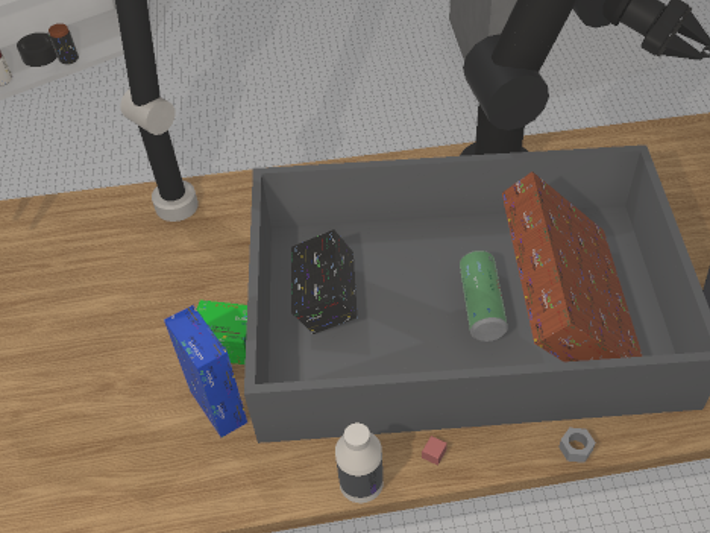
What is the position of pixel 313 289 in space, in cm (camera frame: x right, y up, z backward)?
(-5.8, -3.2, -121.2)

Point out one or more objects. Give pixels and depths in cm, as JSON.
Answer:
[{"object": "bottle", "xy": [360, 463], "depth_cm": 100.4}, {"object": "box", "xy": [207, 369], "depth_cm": 103.3}, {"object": "can", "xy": [483, 296], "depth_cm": 120.7}]

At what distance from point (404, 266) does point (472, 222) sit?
5.65 inches

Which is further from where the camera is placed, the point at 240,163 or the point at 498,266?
the point at 240,163

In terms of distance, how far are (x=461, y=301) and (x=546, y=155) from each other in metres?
0.258

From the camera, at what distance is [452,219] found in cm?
138.2

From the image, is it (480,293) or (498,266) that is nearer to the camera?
(480,293)

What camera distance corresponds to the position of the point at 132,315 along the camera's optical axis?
4.230 feet

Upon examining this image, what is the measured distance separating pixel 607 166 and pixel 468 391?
0.470 metres

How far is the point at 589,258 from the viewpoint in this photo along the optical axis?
3.894ft

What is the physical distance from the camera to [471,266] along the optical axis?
1250mm

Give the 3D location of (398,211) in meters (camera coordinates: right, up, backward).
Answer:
(0.069, 0.087, -1.372)

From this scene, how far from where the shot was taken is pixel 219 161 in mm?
2445

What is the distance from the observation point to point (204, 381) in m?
1.044

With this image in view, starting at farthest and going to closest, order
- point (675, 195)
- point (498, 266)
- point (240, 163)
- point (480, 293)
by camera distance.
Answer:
point (240, 163) → point (675, 195) → point (498, 266) → point (480, 293)

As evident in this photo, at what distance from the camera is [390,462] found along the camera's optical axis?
43.54 inches

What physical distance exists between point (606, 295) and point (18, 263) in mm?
889

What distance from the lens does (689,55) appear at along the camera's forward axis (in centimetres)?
135.4
